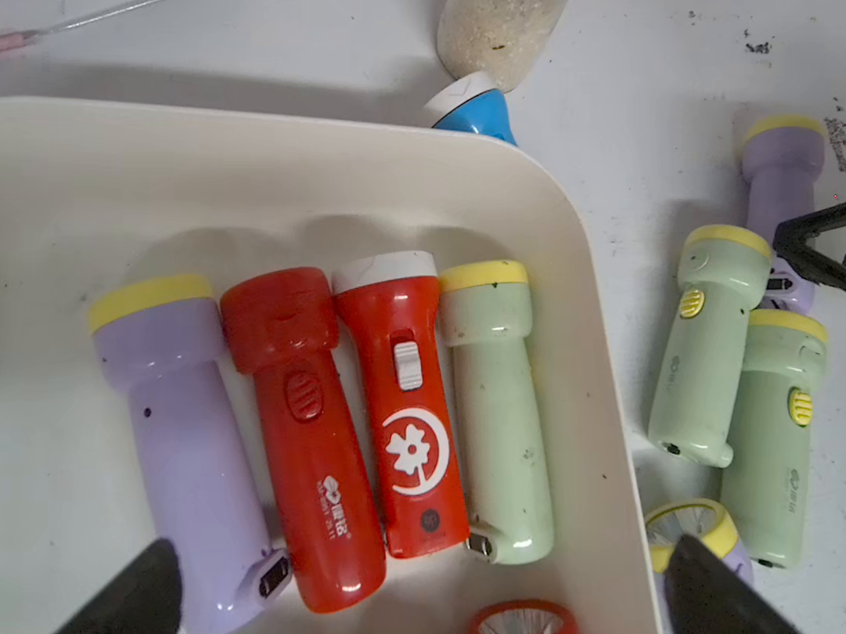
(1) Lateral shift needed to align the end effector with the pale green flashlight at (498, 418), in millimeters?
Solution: right by 33 mm
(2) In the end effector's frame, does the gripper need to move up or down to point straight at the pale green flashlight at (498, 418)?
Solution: down
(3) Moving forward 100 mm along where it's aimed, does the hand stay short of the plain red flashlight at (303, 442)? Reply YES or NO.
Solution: NO
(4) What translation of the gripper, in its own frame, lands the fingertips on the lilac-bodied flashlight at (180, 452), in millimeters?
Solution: left by 87 mm, down by 55 mm and forward by 78 mm
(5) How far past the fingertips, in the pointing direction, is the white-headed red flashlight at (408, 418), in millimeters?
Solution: 103 mm
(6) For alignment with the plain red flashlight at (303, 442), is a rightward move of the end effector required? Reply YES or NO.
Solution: NO
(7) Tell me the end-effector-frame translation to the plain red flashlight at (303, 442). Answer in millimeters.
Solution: left by 45 mm, down by 60 mm and forward by 87 mm
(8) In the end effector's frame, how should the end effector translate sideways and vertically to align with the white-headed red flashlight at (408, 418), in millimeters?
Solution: left by 5 mm and down by 63 mm
